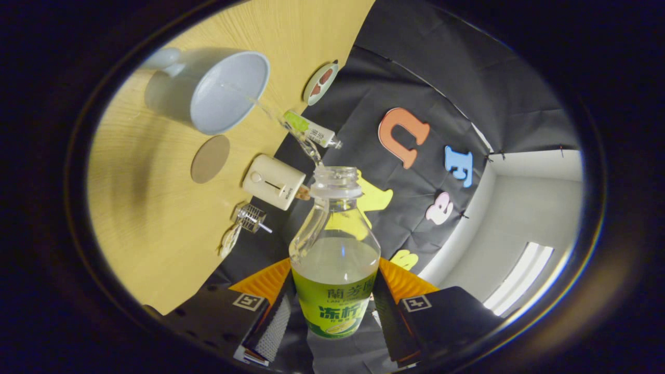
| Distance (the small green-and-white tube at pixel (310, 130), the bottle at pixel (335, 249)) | 46.3 centimetres. |
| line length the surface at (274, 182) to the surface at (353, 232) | 43.0 centimetres. |
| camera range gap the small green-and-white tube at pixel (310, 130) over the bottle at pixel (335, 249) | 38.0 centimetres. |
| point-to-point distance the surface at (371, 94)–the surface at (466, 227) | 147.4 centimetres. |
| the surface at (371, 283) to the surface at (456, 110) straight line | 123.0 centimetres. |
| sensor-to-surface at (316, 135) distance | 49.0 centimetres. |
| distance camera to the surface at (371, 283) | 10.2 centimetres. |
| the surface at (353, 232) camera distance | 10.2 centimetres. |
